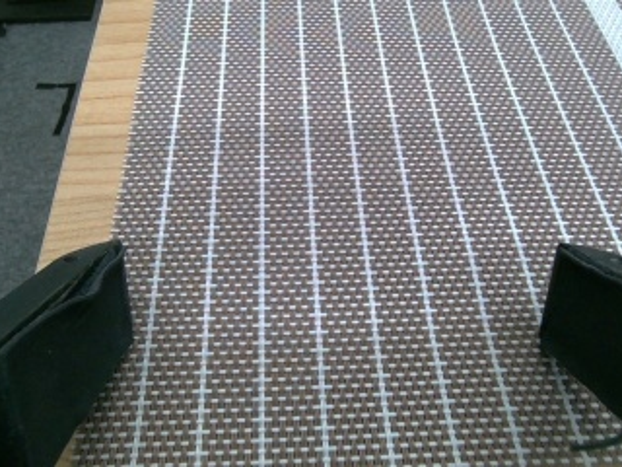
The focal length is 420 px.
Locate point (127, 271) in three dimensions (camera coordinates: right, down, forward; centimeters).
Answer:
(-4.5, 0.9, 10.2)

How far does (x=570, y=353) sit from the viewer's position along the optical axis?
81 millimetres

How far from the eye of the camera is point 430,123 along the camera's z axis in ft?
0.411

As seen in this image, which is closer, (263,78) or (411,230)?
(411,230)

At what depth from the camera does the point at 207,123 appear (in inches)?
4.85

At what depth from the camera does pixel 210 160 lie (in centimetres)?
11.7

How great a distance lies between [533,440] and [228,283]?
0.073 m

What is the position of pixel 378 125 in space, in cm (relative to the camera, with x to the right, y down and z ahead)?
(2.0, -3.2, 12.4)

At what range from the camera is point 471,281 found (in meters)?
0.103

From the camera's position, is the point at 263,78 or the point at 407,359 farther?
the point at 263,78

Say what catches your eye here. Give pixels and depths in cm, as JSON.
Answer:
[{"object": "weave", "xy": [343, 242], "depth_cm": 10.7}]

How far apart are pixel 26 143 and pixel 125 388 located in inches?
40.98

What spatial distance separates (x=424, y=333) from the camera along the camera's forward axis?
0.097 meters

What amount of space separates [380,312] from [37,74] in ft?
3.978

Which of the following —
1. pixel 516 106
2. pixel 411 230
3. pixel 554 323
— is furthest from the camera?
pixel 516 106

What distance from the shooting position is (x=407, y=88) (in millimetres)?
132

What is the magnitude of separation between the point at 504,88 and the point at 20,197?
0.973 metres

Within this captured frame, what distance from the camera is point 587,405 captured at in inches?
3.57
